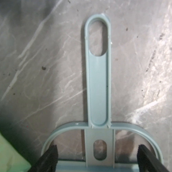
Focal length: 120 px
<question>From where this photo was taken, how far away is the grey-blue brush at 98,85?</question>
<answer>About 9.3 cm.</answer>
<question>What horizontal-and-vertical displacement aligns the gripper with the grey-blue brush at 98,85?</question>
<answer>Right by 0.2 cm, up by 4.7 cm.</answer>
